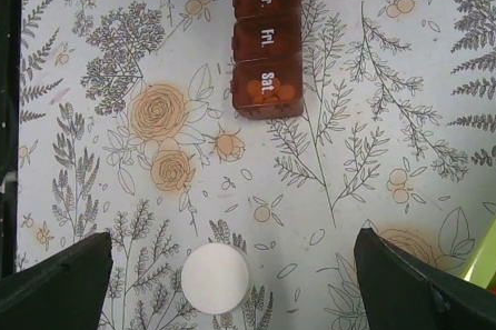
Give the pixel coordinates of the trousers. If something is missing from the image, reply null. null
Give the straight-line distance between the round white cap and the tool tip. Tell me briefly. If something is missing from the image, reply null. 9.3 cm away.
